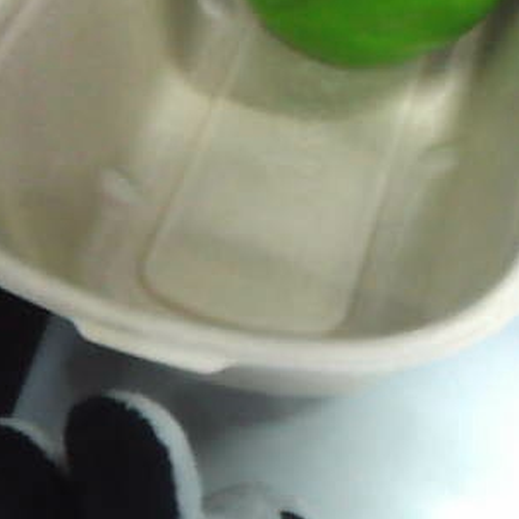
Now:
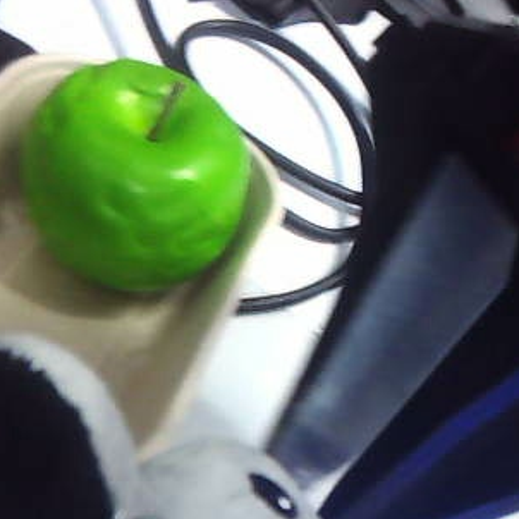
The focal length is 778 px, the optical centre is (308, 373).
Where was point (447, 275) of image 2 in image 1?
out of view
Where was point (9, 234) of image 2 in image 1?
[218, 30]
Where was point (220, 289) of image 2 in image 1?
out of view
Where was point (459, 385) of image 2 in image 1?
out of view
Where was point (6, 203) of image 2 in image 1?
out of view
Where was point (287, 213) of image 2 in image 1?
out of view
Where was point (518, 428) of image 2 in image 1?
out of view
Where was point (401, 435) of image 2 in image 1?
out of view
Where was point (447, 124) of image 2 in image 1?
out of view
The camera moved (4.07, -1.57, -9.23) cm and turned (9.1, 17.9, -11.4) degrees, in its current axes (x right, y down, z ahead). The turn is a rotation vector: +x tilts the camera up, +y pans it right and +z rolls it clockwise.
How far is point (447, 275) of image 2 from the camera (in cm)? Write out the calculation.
Match in image 1: out of view, so can't triangulate
Depth by eye ≈ 14.2 cm
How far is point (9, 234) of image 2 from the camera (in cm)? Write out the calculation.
Match in image 1: (218, 30)
Lens distortion: small
Without the rotation = (218, 30) rotated by (-9.1, -17.9, 11.4) degrees = (30, 115)
Shift in y = 115 − 234 = -119 px
Pixels from centre = 115 − 373 = -258 px
Depth = (focal length × move down − pixels from centre × move ahead) ÷ shift = (778 × (-1.57) − (-258) × (-9.23)) ÷ (-119) = (-1221.46 − 2381.34) ÷ (-119) = -3602.8 ÷ (-119) = 30.3 cm
